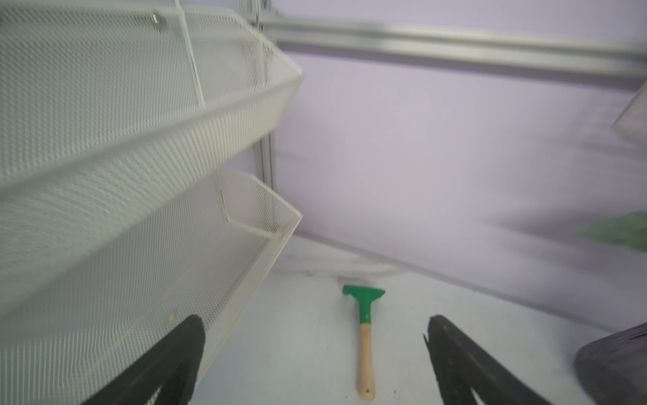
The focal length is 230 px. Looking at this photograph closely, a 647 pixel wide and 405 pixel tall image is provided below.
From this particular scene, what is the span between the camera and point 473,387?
70 millimetres

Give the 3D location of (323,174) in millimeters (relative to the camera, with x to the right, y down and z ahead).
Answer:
(11, -49, 487)

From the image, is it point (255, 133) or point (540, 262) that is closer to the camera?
point (255, 133)

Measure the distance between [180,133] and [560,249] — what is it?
0.581 meters

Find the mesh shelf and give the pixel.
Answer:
[140, 140]

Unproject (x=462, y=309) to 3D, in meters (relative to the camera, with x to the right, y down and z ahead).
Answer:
(0.271, 0.192, 0.425)

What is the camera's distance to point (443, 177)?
405mm

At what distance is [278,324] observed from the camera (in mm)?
389

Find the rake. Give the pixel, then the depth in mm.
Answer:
[363, 326], 363 mm

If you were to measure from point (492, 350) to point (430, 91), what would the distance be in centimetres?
40.3

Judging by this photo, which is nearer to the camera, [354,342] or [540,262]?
[354,342]

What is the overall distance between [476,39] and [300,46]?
250 millimetres

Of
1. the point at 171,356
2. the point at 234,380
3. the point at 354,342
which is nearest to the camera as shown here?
the point at 171,356

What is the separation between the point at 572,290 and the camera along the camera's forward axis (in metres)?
0.419

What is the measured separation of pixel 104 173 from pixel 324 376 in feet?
1.169

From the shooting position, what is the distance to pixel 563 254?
398mm

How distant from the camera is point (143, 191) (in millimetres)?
136

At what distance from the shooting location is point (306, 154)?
1.561 feet

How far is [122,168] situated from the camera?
0.119m
